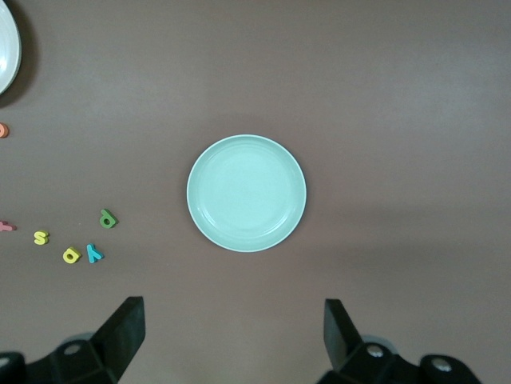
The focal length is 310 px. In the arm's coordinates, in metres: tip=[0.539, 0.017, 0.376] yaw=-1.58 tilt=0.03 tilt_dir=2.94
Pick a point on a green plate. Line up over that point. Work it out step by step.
Green plate: at (245, 190)
Going straight down, the gripper lands at: (250, 196)
Gap right in the image ≈ -0.009 m
Gap up in the image ≈ 0.010 m
Image right, in the arm's axes = (cos(yaw), sin(yaw)) = (cos(-1.58), sin(-1.58)) = (-0.009, -1.000)
Image up, in the arm's axes = (-sin(yaw), cos(yaw)) = (1.000, -0.009)
Move = gap right × image right + gap up × image up = -0.009 × (-0.009, -1.000) + 0.010 × (1.000, -0.009) = (0.010, 0.009) m
Target = tip + move = (0.539, 0.017) + (0.010, 0.009) = (0.549, 0.026) m
Distance to move = √(0.010² + 0.009²) = 0.013 m
Already lined up (within 0.02 m)? 0.013 < 0.02, so yes
